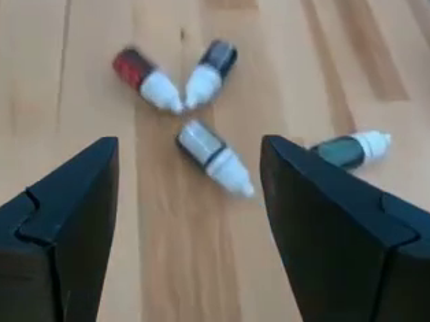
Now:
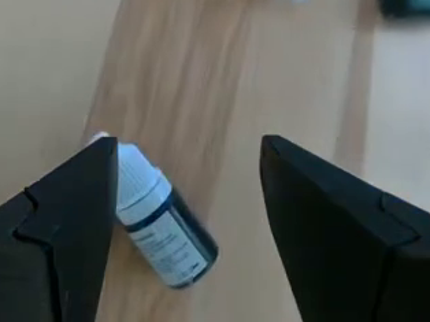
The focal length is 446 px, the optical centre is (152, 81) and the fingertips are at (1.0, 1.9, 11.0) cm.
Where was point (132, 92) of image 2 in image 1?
[166, 301]
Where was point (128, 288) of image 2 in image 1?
out of view
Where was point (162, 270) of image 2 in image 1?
out of view
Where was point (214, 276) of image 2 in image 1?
out of view
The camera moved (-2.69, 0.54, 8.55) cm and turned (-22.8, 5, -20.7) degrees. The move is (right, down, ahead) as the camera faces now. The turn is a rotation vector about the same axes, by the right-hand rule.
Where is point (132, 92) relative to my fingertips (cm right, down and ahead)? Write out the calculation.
In image 1: (166, 301)
Lens distortion: small
With the camera's turn undone = (166, 301) rotated by (22.8, -5, 20.7) degrees = (87, 97)
Parallax in x = 87 - 132 = -45 px
Pixels from centre = 87 - 152 = -65 px
Depth = (focal length × move right - pixels from centre × move ahead) / parallax = (446 × (-2.69) - (-65) × 8.55) / (-45) = (-1199.74 - (-555.75)) / (-45) = -643.99 / (-45) = 14.3 cm
Right of the camera = (x - centre x) × depth / focal length = (132 - 152) × 14.3 / 446 = -0.6 cm
Down from the camera = (y - centre y) × depth / focal length = (92 - 81) × 14.3 / 446 = 0.4 cm
From the fingertips = (right, down, depth) - fingertips = (-0.6, 0.4, 14.3) - (1.0, 1.9, 11.0) = (-1.6, -1.5, 3.3) cm
Would the fingertips close on that exact spot? no
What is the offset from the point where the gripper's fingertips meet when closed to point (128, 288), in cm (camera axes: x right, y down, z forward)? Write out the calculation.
In image 1: out of view, so can't triangulate
Estimated depth ≈ 13.3 cm
Right of the camera = (x - centre x) × depth / focal length = (128 - 152) × 13.3 / 446 = -0.7 cm
Down from the camera = (y - centre y) × depth / focal length = (288 - 81) × 13.3 / 446 = 6.2 cm
From the fingertips = (right, down, depth) - fingertips = (-0.7, 6.2, 13.3) - (1.0, 1.9, 11.0) = (-1.7, 4.3, 2.3) cm
Would the fingertips close on that exact spot? no
